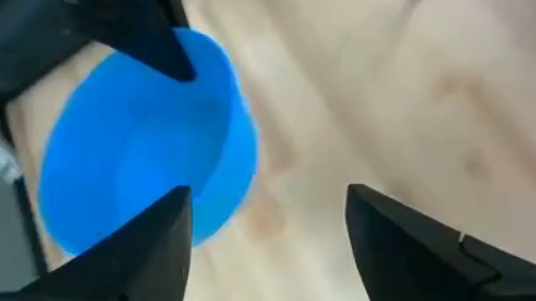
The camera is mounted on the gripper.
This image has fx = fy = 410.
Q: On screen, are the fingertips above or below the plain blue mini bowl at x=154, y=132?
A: below
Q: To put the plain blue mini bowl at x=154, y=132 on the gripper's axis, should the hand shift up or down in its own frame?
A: down
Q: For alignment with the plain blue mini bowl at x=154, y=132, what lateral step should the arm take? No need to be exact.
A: left: 62 millimetres
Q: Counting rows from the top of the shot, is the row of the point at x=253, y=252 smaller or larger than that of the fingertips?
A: larger
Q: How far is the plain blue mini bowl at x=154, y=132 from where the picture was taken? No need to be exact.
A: approximately 246 millimetres
